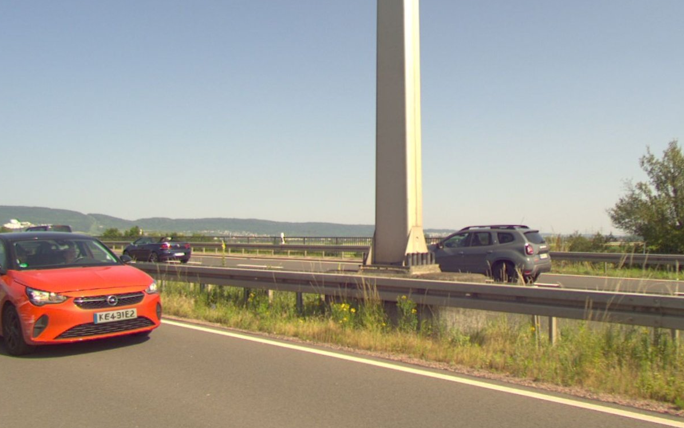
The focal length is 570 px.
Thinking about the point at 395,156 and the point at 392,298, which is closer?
the point at 392,298

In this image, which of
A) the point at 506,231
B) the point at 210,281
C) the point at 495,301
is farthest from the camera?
the point at 506,231

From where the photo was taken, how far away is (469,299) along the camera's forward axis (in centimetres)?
668

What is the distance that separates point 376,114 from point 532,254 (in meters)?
8.20

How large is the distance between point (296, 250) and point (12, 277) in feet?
71.5

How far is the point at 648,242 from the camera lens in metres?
23.7

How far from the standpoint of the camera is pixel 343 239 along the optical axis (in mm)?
29323

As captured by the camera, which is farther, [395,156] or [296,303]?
[296,303]

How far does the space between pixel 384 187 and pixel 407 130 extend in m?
0.84

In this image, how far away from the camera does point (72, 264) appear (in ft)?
30.7

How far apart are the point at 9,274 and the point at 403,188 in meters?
5.71

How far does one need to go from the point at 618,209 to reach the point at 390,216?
20.0m

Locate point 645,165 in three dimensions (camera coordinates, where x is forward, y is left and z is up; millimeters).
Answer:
(22688, -12355, 1906)

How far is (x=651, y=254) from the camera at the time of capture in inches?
860

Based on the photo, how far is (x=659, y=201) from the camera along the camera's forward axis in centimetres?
2466

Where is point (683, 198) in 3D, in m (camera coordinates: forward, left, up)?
(22.94, -14.10, 0.62)

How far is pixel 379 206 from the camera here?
8.18 meters

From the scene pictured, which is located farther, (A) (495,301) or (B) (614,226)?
(B) (614,226)

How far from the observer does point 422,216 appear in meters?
7.94

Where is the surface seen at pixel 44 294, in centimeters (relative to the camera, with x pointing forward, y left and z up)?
(839, 425, -112)

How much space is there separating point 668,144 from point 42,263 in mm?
23123

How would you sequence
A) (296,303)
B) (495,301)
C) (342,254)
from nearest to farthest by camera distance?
(495,301) → (296,303) → (342,254)

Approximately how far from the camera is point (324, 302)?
10.2 m
